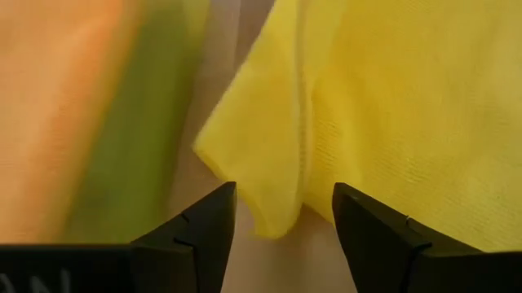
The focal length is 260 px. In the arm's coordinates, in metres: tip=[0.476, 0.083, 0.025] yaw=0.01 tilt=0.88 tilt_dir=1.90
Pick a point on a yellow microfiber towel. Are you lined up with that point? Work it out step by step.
Yellow microfiber towel: at (370, 102)
Going straight down, the gripper lands at: (297, 205)
Gap right in the picture ~ 0.040 m
Gap up in the picture ~ 0.049 m
Picture right, in the arm's axes = (cos(yaw), sin(yaw)) = (cos(0.01), sin(0.01)) = (1.000, 0.010)
Picture up, in the arm's axes = (-sin(yaw), cos(yaw)) = (-0.010, 1.000)
Move = gap right * picture right + gap up * picture up = 0.040 * (1.000, 0.010) + 0.049 * (-0.010, 1.000) = (0.040, 0.049) m
Target = tip + move = (0.476, 0.083) + (0.040, 0.049) = (0.516, 0.132) m
Length of the move = sqrt(0.040**2 + 0.049**2) = 0.063 m
Lined up (within 0.02 m)? 0.063 >= 0.02, so no
